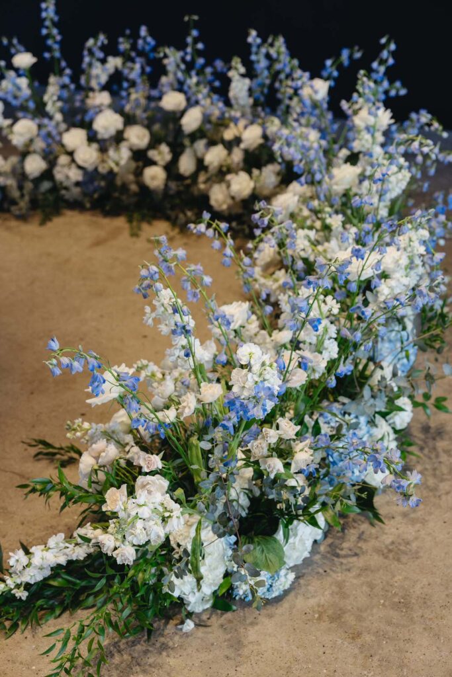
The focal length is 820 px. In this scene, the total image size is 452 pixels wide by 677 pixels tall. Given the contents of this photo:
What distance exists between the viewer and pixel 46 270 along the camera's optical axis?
12.2ft

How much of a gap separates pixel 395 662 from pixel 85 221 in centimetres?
275

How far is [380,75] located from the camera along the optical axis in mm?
3174

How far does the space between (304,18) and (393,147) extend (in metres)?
2.34

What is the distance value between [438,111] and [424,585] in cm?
366

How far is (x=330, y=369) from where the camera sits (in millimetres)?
2348

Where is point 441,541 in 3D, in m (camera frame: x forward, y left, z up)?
(2.33, -0.61, -0.58)

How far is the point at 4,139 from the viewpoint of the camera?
16.1 ft

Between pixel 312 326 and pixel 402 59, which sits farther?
pixel 402 59

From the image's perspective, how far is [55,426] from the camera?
2.79 m

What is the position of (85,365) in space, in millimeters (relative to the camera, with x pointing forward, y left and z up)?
(3051, 523, -102)

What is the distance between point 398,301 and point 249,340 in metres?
0.46

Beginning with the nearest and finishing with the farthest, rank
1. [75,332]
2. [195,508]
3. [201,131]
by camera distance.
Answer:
1. [195,508]
2. [75,332]
3. [201,131]

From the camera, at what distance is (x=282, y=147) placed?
3041 mm

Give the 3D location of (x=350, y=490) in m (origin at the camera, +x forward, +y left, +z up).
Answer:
(2.15, -0.33, -0.40)

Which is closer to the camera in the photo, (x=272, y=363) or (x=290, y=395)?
(x=272, y=363)

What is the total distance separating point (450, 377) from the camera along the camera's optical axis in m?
2.96

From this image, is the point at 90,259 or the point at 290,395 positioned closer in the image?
the point at 290,395

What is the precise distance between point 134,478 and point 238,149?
6.68 feet

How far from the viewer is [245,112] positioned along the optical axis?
3.89m

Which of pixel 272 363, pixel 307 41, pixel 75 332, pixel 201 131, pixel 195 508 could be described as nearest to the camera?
pixel 272 363

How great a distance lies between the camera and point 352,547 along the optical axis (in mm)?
2324

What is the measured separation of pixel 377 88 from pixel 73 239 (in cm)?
161
